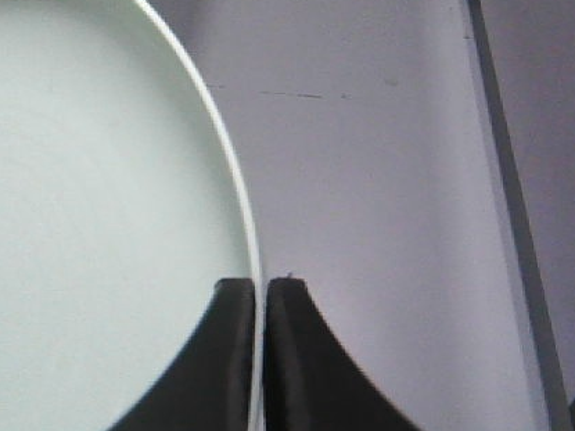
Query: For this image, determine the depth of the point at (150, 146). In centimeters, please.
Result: About 15.7 centimeters from the camera.
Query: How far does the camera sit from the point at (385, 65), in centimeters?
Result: Approximately 169.9 centimeters.
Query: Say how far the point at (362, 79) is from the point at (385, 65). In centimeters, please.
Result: Estimated: 8.5 centimeters.
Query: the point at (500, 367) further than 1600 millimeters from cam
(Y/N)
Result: N.
